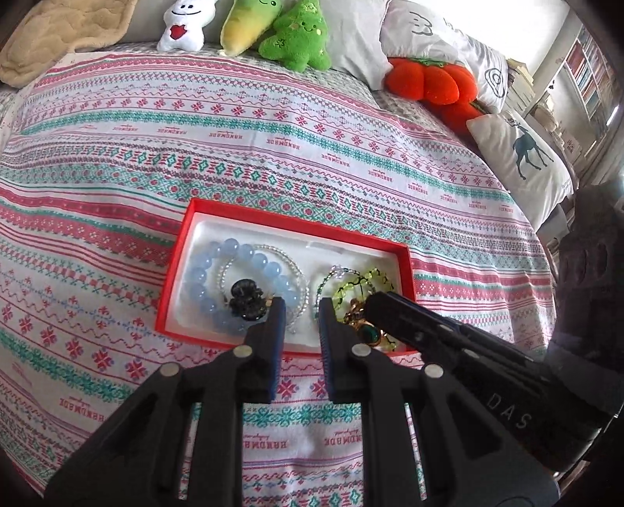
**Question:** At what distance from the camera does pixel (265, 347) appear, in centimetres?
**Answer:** 8.1 cm

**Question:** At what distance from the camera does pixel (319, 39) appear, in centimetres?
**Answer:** 36.8 cm

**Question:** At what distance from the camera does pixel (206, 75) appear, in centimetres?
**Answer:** 26.4 cm

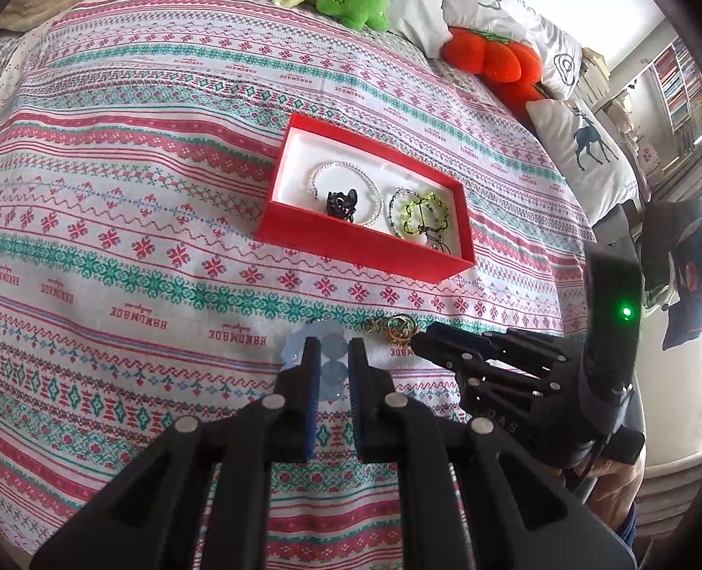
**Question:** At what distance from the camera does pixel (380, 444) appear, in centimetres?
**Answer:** 6.8 cm

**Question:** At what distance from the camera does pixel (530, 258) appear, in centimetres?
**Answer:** 37.6 cm

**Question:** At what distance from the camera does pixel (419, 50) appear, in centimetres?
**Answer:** 55.2 cm

